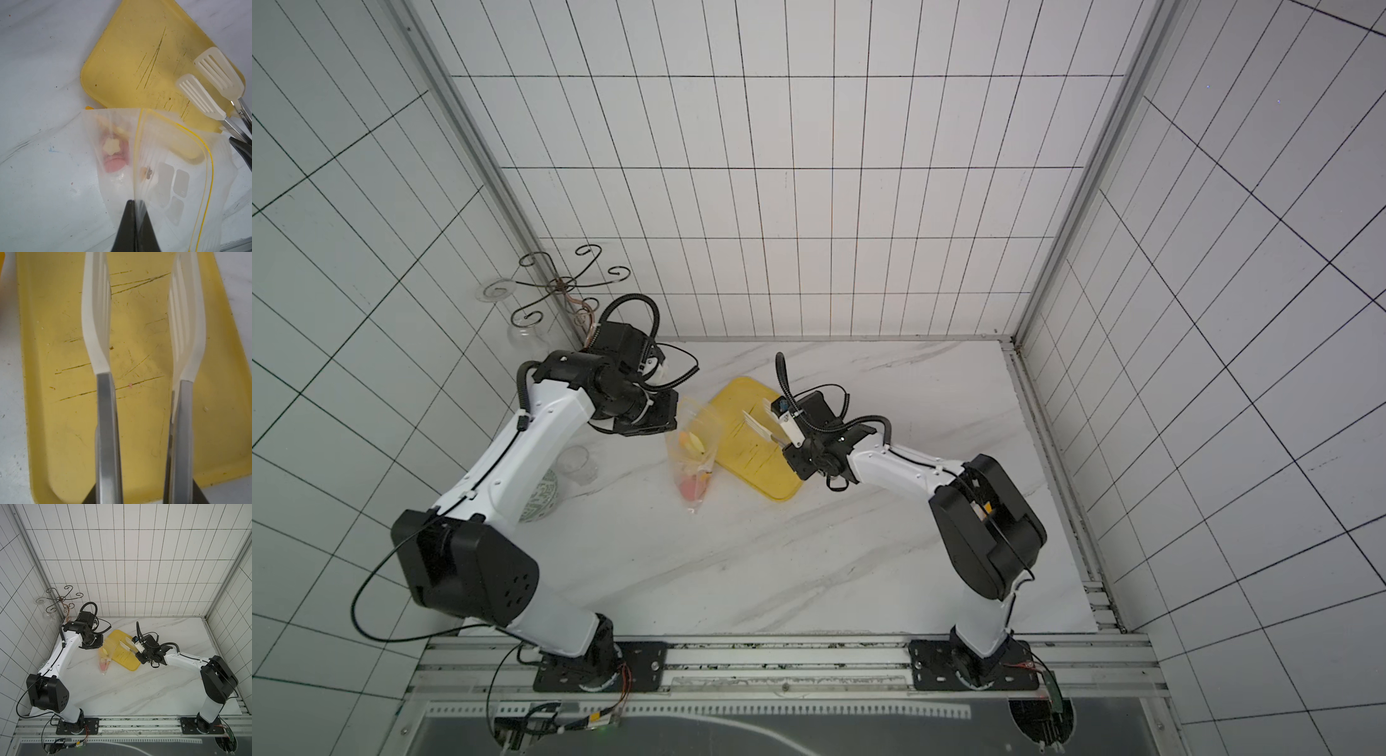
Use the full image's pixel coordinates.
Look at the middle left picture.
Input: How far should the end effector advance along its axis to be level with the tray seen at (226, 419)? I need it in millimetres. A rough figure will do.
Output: Around 83 mm.
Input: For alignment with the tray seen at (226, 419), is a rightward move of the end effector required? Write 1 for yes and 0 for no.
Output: 1
